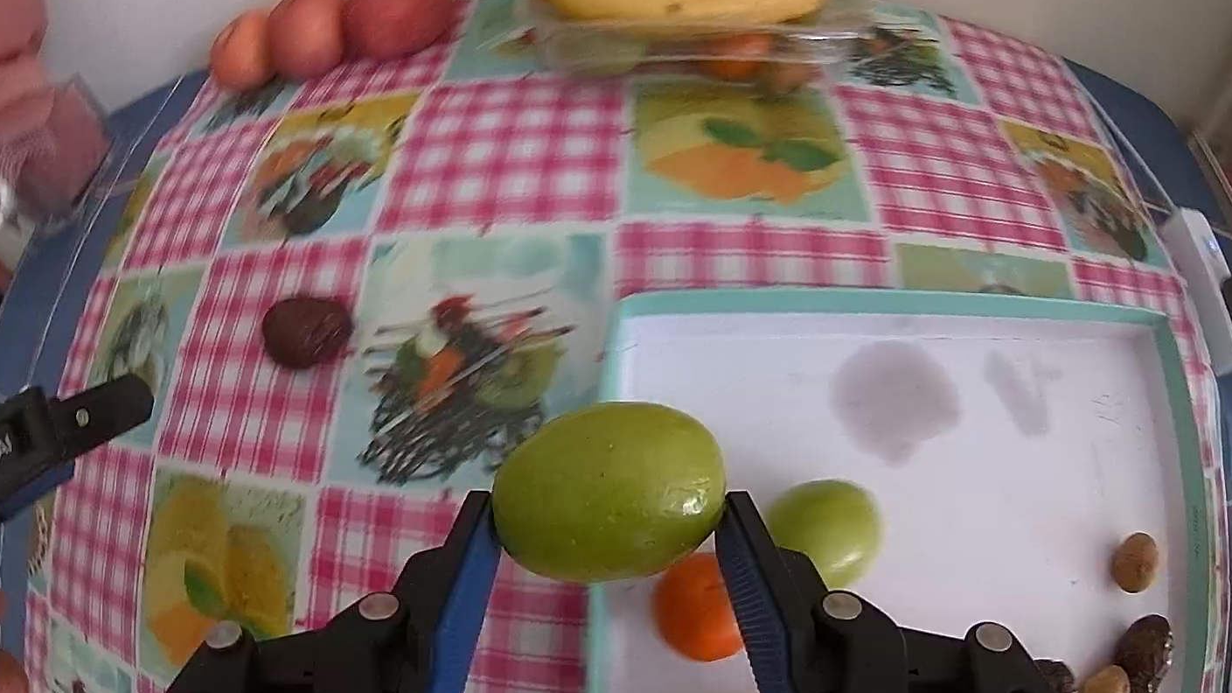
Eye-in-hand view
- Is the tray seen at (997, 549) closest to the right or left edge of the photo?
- right
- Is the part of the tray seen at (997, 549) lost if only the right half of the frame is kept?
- no
